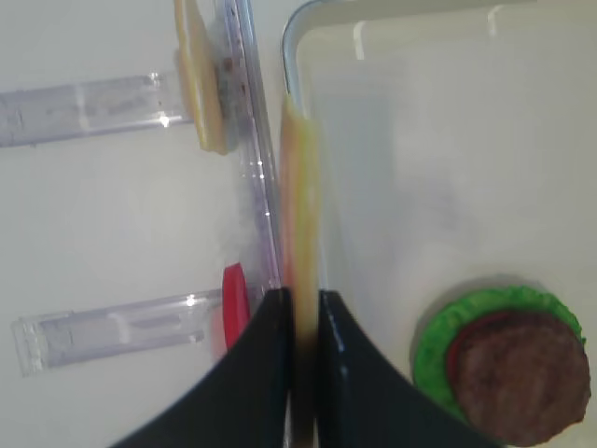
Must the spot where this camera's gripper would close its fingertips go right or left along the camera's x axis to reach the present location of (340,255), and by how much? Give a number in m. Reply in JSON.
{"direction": "right", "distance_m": 0.027}

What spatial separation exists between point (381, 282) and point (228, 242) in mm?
112

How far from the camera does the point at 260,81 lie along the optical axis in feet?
0.985

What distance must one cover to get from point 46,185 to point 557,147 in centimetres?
34.4

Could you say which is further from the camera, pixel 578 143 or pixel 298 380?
pixel 578 143

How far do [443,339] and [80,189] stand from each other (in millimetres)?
261

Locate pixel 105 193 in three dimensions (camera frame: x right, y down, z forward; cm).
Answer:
(-12.8, -0.6, 30.4)

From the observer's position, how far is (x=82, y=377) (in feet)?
1.036

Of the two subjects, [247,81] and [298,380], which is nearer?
[298,380]

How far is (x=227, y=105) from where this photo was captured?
30.1 centimetres

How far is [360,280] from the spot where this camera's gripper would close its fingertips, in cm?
20.8

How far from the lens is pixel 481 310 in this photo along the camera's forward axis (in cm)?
30.6

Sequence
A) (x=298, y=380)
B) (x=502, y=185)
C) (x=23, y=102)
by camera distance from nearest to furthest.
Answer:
1. (x=298, y=380)
2. (x=23, y=102)
3. (x=502, y=185)

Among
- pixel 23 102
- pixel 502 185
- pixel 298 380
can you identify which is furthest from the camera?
pixel 502 185

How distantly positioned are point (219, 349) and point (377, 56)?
8.97 inches

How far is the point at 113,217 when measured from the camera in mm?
306

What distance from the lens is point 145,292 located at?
312 mm

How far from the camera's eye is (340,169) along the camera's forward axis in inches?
12.35

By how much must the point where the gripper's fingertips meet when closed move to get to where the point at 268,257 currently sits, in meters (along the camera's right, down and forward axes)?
(-0.023, 0.009, 0.195)

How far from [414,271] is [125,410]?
0.224 m

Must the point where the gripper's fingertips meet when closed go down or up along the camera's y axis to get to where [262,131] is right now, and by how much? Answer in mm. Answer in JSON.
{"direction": "up", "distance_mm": 76}

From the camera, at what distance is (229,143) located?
0.306 metres

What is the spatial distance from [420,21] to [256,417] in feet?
0.973

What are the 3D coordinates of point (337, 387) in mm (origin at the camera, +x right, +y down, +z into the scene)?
(6, 30, 75)

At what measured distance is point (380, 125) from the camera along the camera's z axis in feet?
1.022

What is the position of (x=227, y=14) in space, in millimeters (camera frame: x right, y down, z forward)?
(-46, -121, 296)
